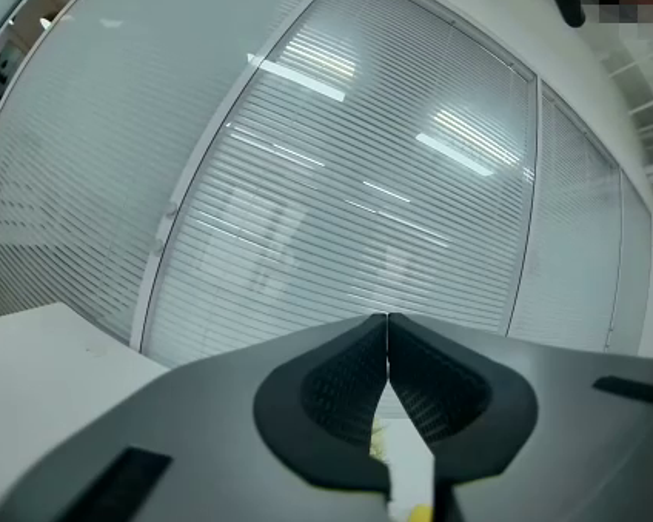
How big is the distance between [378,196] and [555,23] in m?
2.110

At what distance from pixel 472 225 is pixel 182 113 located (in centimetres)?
91.7

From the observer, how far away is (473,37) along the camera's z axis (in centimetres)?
58.2

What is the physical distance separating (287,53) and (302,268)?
0.632 m

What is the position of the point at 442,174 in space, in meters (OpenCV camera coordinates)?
(0.353, -0.260, 0.617)

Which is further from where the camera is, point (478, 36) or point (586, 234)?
point (586, 234)

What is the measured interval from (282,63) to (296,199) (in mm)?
414

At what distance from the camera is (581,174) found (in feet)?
2.270

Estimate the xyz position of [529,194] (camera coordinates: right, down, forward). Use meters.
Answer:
(0.779, -0.227, 0.656)

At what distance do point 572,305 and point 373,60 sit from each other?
1.375 meters

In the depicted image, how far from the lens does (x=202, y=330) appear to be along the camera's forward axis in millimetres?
593

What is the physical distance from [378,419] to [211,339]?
0.507m

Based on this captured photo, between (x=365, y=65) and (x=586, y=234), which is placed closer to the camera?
(x=365, y=65)

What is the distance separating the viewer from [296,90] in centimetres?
55.3

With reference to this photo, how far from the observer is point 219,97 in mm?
527

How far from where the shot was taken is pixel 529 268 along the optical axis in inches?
26.63

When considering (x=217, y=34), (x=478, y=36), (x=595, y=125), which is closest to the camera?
(x=217, y=34)

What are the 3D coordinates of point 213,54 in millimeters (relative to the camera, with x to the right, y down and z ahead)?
(-373, -564, 508)

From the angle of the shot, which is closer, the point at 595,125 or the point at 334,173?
the point at 334,173

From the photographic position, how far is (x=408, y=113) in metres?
0.590

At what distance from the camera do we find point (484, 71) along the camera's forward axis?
0.598 m

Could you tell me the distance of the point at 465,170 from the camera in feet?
2.046

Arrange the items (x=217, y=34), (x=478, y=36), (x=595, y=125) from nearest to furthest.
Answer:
(x=217, y=34), (x=478, y=36), (x=595, y=125)
